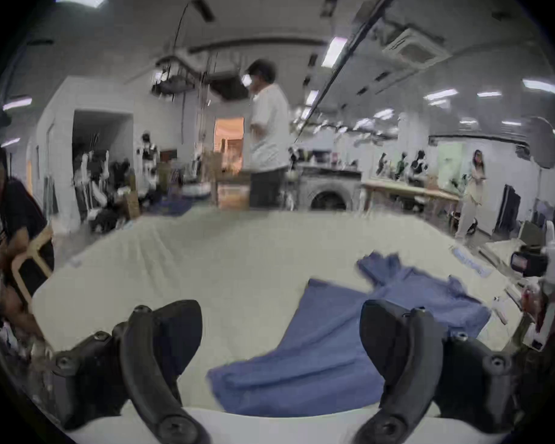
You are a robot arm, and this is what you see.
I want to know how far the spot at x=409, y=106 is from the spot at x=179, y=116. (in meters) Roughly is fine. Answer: 8.37 meters
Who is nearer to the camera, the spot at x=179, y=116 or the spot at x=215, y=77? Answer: the spot at x=215, y=77
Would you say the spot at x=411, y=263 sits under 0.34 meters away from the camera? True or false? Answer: false
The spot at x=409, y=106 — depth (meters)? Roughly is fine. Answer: 4.15 meters
